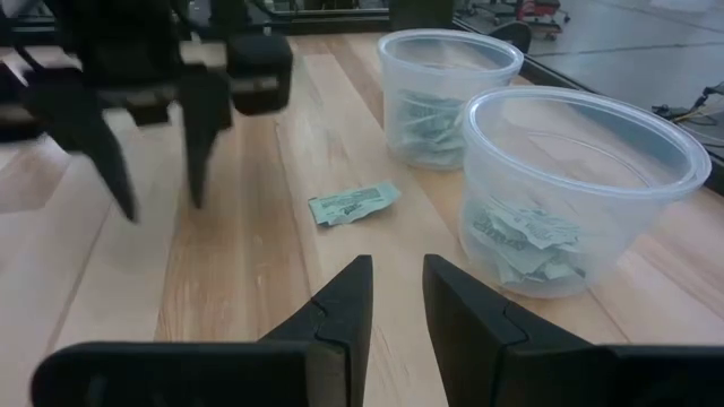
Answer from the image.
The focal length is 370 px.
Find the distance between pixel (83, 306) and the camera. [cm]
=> 19.3
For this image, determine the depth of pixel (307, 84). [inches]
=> 17.5
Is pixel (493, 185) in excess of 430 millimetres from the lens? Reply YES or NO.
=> NO
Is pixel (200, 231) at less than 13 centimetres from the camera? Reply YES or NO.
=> NO
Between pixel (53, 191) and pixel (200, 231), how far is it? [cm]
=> 12.5
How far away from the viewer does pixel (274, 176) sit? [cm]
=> 29.3
